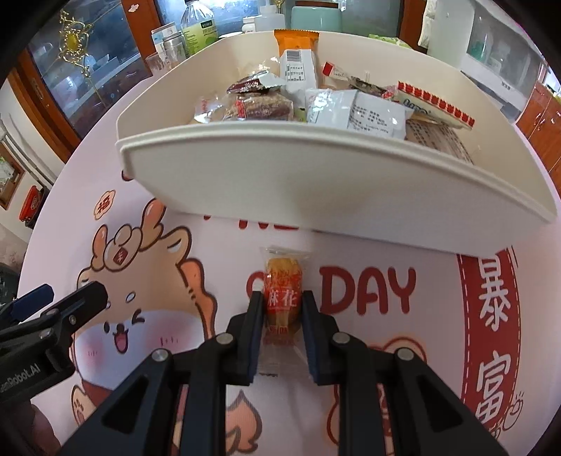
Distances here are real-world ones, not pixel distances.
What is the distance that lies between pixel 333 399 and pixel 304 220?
4.51 inches

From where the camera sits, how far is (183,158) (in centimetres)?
9.0

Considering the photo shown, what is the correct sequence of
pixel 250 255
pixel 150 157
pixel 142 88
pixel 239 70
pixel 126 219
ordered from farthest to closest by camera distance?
1. pixel 142 88
2. pixel 239 70
3. pixel 126 219
4. pixel 250 255
5. pixel 150 157

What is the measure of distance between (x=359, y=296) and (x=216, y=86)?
0.258 metres

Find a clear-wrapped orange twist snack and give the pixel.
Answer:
[283, 291]

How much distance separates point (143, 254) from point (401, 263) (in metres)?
0.199

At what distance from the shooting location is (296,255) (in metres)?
0.140

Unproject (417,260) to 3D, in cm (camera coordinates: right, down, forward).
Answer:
(9.9, 1.4, 13.3)

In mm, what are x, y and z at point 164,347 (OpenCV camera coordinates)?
(-81, 73, 120)

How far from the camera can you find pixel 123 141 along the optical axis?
0.262ft

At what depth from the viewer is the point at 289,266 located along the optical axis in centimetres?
11.8

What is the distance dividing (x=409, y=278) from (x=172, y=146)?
0.161 m

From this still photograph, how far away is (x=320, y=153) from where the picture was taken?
76 mm

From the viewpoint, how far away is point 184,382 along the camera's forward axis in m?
0.062

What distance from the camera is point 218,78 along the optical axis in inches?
7.52

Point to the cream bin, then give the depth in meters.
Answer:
[315, 182], 0.094 meters

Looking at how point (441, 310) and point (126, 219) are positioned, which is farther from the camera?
point (126, 219)

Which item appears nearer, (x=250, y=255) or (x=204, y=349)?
(x=204, y=349)

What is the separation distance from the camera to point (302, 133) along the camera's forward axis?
0.225ft
